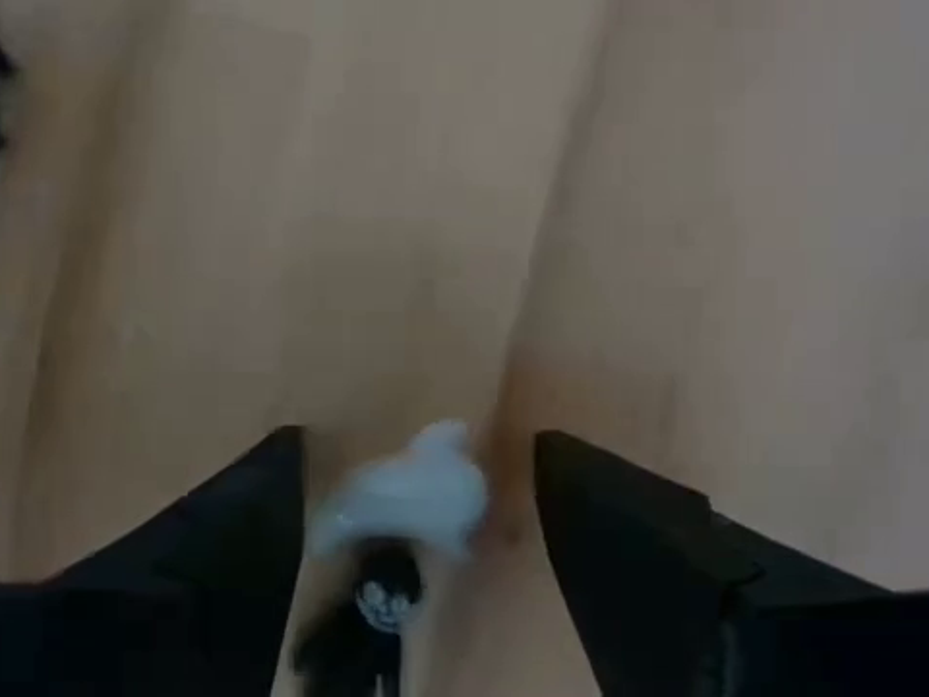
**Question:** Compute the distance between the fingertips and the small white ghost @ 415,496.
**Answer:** roughly 0.8 centimetres

